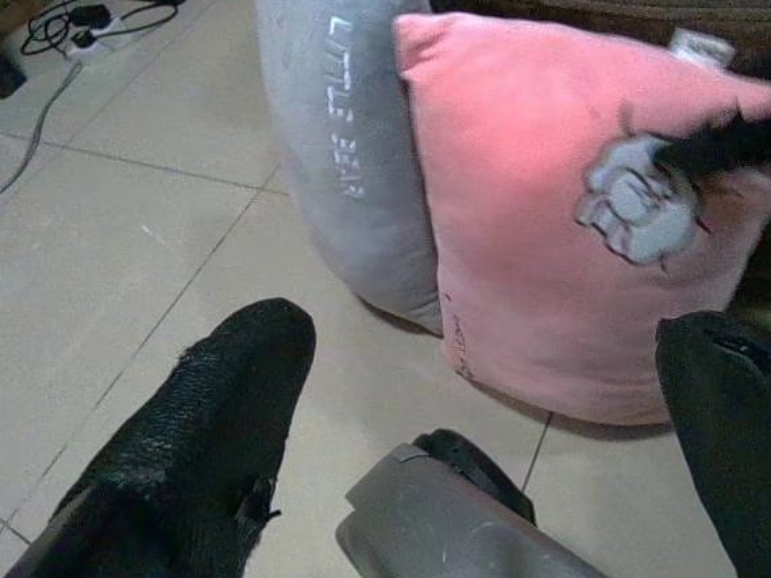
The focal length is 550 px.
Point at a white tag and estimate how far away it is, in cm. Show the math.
Pixel: (706, 50)
Opposite edges: (671, 39), (731, 58)
Apparent size = √((731 − 671)² + (58 − 39)²) = 63 px
Physical size ≈ 4.0 cm
Distance = focal length × physical size / apparent size = 550 × 4.0 / 63 = 34.9 cm
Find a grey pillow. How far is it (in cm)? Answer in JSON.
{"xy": [338, 100], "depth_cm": 43.8}
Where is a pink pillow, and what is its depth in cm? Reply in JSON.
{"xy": [571, 246], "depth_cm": 37.5}
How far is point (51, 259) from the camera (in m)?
0.95
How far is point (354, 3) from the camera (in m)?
0.39
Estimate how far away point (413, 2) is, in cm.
38.6
